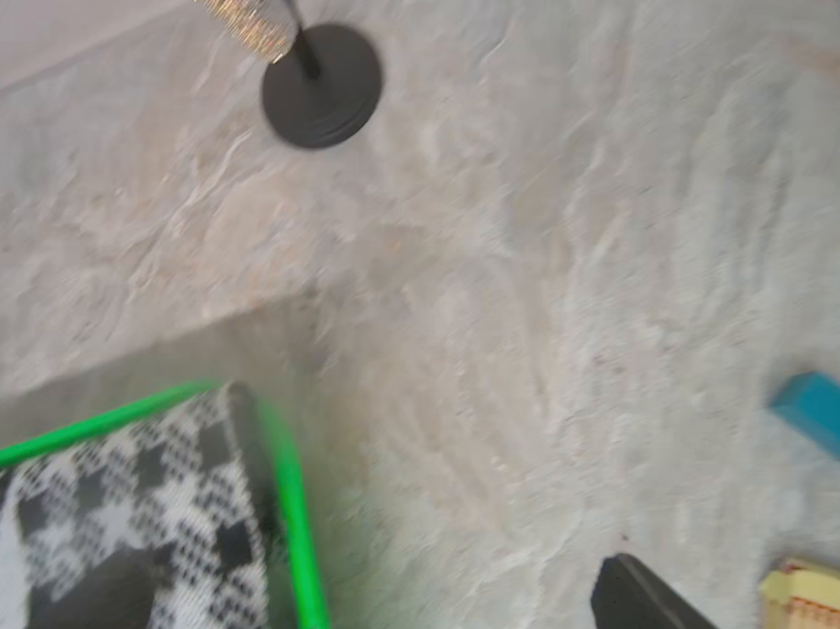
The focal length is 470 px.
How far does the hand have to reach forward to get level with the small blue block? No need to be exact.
14 centimetres
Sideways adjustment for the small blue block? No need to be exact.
26 centimetres to the right
